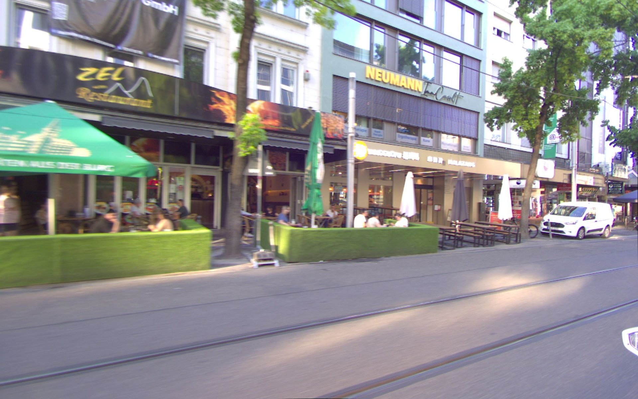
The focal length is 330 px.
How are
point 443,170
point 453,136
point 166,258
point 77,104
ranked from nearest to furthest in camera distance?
point 166,258 → point 77,104 → point 443,170 → point 453,136

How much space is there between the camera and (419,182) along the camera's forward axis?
66.6 feet

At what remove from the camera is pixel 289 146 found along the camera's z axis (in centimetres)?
1122

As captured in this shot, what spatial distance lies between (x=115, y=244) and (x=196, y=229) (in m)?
1.53

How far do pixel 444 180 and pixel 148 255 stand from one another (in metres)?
16.6

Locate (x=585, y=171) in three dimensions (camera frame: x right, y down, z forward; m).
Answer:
(18.39, -2.01, 22.75)

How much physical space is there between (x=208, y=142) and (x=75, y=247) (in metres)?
6.98

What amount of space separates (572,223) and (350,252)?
44.9 ft

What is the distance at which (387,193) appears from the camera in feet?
56.9

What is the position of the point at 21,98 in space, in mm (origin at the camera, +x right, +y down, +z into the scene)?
(-7241, -2395, 7899)

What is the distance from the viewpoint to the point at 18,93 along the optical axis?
7983mm

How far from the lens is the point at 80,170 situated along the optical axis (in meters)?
5.83

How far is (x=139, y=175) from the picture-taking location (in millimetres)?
6173

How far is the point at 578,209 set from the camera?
16706mm

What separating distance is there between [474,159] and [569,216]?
212 inches

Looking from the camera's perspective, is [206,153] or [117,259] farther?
[206,153]

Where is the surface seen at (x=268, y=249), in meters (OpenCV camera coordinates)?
(-1.48, 1.28, 9.18)

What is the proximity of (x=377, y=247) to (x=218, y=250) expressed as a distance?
4.62 m

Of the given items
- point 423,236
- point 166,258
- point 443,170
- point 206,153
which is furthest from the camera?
point 443,170

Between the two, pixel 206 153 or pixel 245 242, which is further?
pixel 206 153

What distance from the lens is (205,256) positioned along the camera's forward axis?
7.23 meters

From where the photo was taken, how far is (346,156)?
11.7 metres

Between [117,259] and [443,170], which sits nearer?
[117,259]
